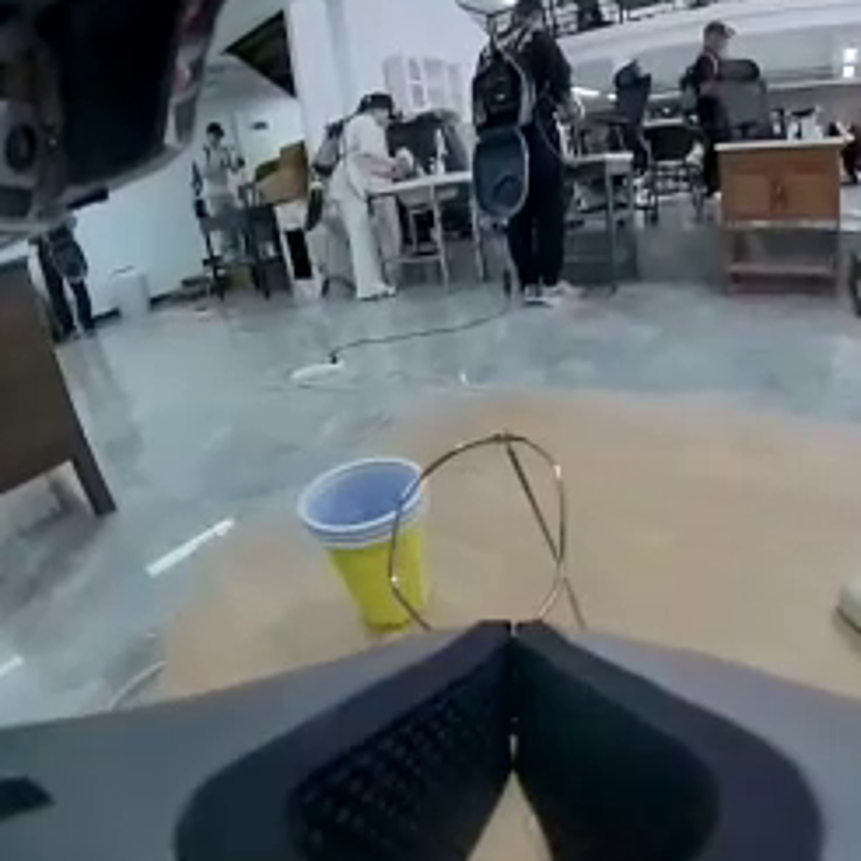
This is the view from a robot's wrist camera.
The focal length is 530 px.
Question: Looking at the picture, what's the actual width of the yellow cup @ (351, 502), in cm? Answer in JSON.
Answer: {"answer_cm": 5}

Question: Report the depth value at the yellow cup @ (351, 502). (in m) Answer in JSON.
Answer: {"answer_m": 0.30}

